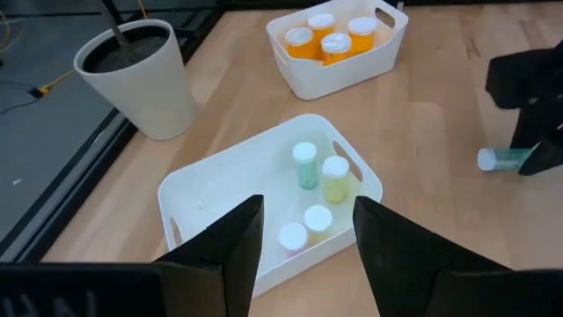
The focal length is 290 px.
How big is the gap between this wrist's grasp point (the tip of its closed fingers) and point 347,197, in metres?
0.24

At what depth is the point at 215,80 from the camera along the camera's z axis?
54.2 cm

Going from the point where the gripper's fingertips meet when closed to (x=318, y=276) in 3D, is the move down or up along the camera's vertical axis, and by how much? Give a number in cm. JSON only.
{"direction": "down", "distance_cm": 10.1}

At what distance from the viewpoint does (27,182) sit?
1663 millimetres

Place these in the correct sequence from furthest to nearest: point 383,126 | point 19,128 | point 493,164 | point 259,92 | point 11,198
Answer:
point 19,128 > point 11,198 > point 259,92 > point 383,126 > point 493,164

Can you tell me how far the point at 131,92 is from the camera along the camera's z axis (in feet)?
1.21

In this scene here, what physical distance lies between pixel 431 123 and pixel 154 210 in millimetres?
401

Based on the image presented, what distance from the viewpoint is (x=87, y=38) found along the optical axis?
8.909 ft

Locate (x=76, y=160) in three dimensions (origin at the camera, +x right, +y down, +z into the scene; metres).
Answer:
(-1.258, -0.005, 1.712)

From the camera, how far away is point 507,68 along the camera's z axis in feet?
0.84

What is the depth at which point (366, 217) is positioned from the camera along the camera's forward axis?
92mm

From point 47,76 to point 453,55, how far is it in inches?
118.92

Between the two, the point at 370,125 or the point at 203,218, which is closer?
the point at 203,218

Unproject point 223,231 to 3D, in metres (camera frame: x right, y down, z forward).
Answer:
(-0.016, 0.018, 0.075)

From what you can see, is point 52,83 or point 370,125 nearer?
point 370,125

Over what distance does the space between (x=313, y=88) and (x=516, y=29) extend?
0.40 meters

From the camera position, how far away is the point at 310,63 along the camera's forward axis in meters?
0.41

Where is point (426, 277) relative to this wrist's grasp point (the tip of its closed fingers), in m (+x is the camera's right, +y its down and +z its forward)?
(0.021, 0.006, -0.048)

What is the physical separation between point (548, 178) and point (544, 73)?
0.15m

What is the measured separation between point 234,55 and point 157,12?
2.81m

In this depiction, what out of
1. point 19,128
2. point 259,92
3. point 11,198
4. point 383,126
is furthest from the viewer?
point 19,128

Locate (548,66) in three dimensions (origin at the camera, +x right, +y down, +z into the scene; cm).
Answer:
(22.6, -8.1, 24.2)

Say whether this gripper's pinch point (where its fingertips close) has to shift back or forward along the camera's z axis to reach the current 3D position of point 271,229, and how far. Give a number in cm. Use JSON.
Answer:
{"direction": "forward", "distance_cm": 22.5}

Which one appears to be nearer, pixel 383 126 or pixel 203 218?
pixel 203 218

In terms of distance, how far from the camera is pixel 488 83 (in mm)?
274

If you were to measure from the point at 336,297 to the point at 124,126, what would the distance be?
41.3cm

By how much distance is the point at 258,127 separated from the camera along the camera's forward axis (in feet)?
1.47
